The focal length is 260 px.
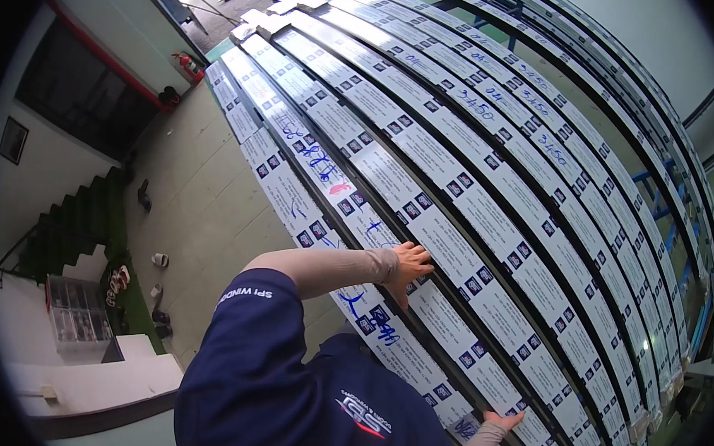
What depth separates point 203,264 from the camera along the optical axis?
1.789m

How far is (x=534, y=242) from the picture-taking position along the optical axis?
22.10 inches

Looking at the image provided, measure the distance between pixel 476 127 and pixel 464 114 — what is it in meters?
0.054

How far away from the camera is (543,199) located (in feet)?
1.905

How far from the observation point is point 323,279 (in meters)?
0.377

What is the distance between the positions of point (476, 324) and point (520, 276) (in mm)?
173

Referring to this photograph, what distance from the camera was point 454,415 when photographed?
0.452 meters

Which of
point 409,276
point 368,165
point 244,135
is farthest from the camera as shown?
point 244,135

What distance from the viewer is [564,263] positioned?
0.530 m

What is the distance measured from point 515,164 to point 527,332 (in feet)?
1.540

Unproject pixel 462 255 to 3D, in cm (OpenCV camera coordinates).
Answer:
(26.0, 8.0, 59.0)

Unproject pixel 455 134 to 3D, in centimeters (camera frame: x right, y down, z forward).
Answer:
(28.4, -25.6, 66.5)

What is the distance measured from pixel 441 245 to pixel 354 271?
276 mm

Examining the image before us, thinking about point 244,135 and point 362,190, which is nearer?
point 362,190

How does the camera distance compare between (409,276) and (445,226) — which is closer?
(409,276)

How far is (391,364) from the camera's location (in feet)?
1.668

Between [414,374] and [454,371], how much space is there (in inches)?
4.22

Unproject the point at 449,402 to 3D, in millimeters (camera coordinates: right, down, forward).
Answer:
(217, 431, 465)

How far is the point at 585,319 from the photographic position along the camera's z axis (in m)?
0.476

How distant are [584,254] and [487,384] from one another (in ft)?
1.538

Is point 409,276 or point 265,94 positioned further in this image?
point 265,94

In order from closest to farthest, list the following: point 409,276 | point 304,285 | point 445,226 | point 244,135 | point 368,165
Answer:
point 304,285 < point 409,276 < point 445,226 < point 368,165 < point 244,135

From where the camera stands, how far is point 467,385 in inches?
19.54
